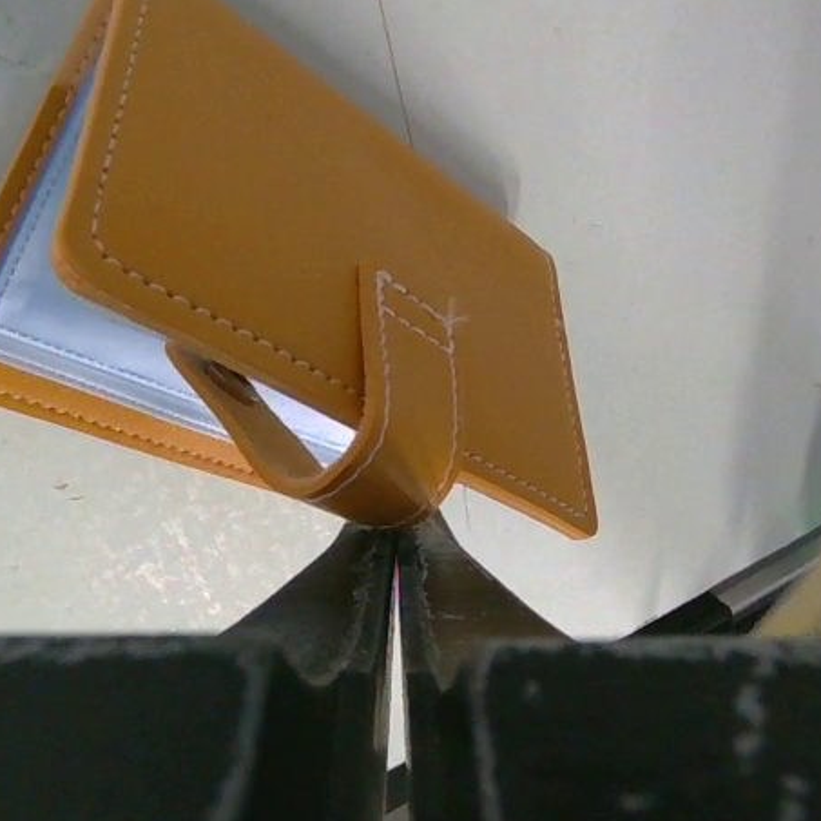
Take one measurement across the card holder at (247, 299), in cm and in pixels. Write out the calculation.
Real span ≈ 10.5 cm
Opposite edges: (13, 165), (564, 341)
Apparent span = sqrt((564 - 13)^2 + (341 - 165)^2) = 578 px
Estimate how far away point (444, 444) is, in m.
0.109
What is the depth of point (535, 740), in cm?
3.1
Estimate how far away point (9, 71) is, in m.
0.127
